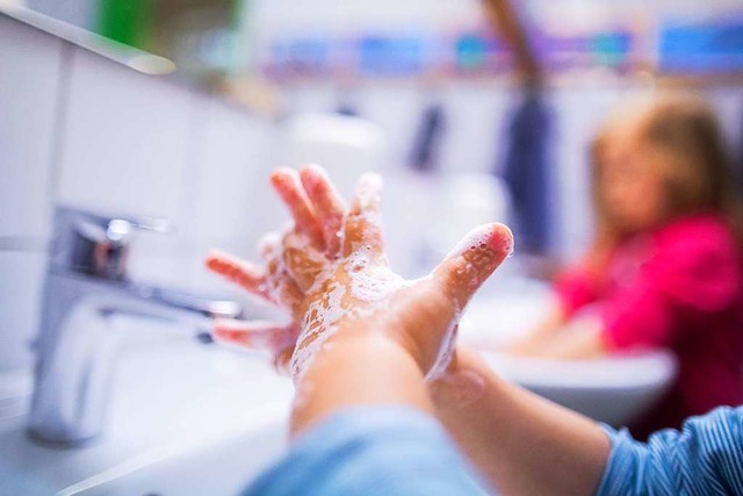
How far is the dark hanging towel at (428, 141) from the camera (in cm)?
183.6
